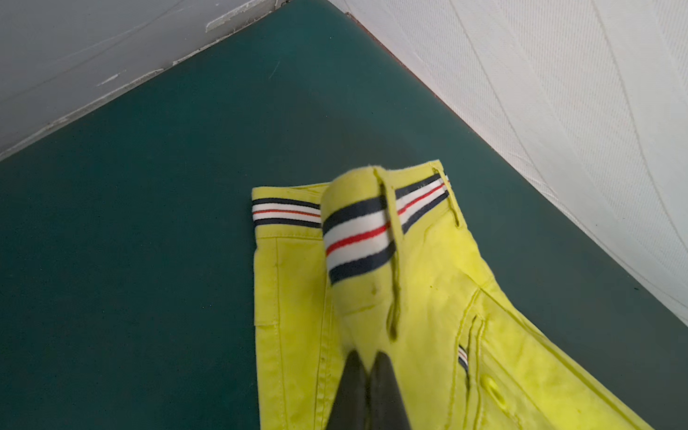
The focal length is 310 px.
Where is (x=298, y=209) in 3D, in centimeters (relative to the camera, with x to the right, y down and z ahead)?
(-3.6, -0.5, 26.0)

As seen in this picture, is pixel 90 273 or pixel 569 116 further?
pixel 569 116

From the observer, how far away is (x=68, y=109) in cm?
27.2

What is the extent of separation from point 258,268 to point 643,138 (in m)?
0.413

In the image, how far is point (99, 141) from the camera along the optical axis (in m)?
0.229

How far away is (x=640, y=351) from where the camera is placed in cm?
34.9

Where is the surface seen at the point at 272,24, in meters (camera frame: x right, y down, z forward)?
(-0.078, -0.197, 0.343)

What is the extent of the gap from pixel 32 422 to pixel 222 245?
0.380ft

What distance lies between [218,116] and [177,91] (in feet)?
0.119

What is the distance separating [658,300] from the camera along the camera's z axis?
0.405 meters

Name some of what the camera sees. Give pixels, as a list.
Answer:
- striped waistband (359, 235)

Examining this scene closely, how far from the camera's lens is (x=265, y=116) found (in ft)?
0.950

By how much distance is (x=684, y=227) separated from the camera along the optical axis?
35.0cm

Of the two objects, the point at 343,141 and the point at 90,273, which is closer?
the point at 90,273

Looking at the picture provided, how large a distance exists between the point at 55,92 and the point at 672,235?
2.130 ft

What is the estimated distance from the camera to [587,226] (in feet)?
1.359

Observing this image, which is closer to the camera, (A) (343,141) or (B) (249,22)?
(A) (343,141)

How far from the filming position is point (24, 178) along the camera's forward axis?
0.206m
